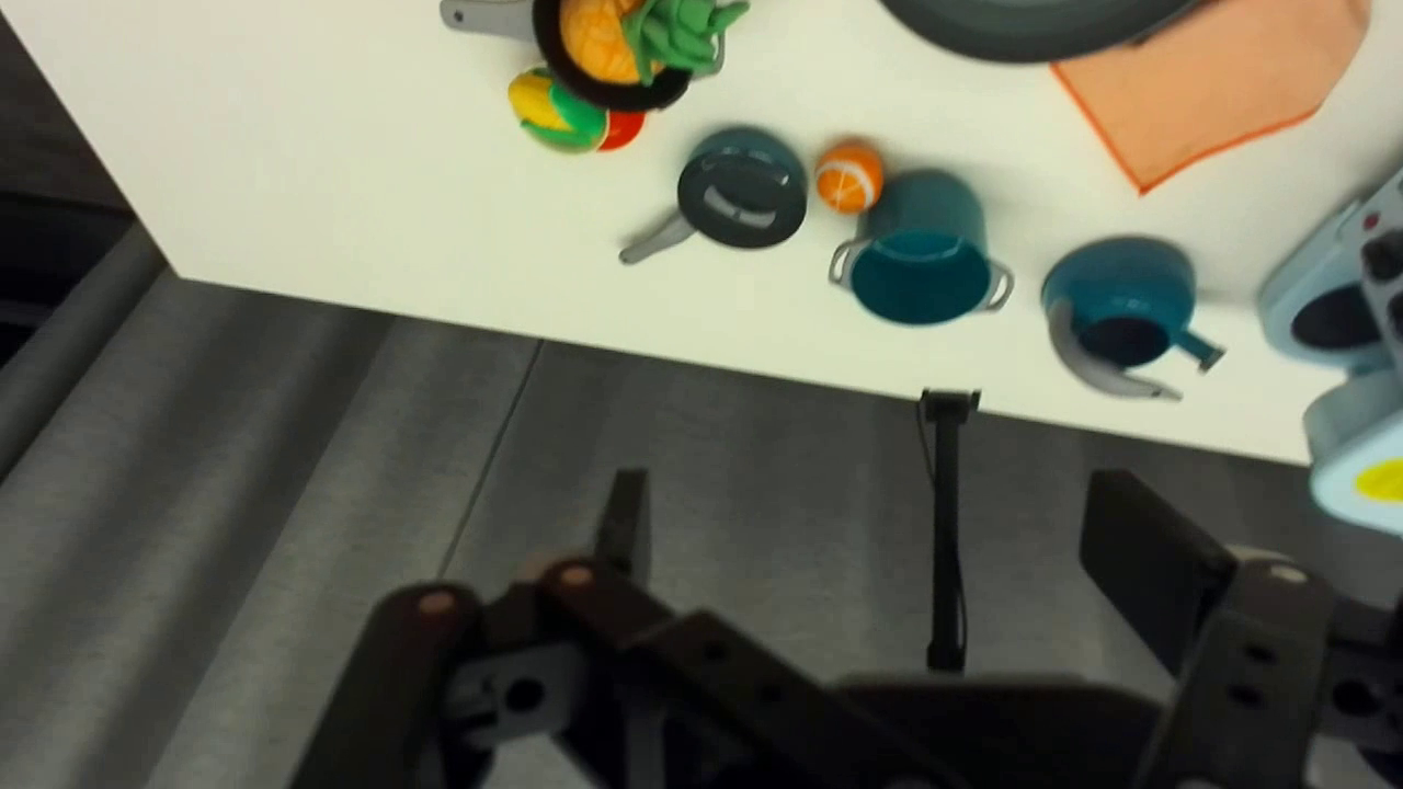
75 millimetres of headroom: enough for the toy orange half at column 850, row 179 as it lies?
Yep.
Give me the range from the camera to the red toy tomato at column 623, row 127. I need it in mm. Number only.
668
